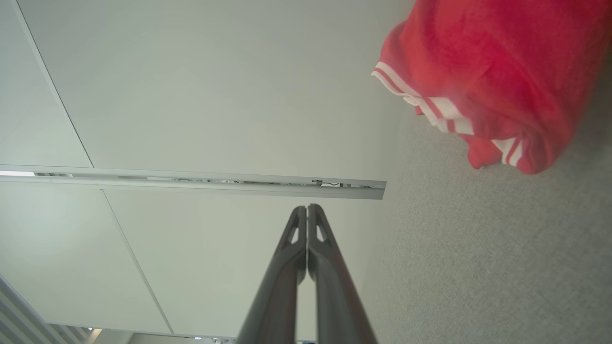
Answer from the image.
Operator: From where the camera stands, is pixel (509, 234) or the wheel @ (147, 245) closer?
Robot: I can't spot any wheel.
Operator: Which of the two, pixel (432, 307) or pixel (102, 24), is further from the camera?
Robot: pixel (102, 24)
Operator: Depth reading at the garment @ (493, 77)? (Unit: cm)
Robot: 13.0 cm
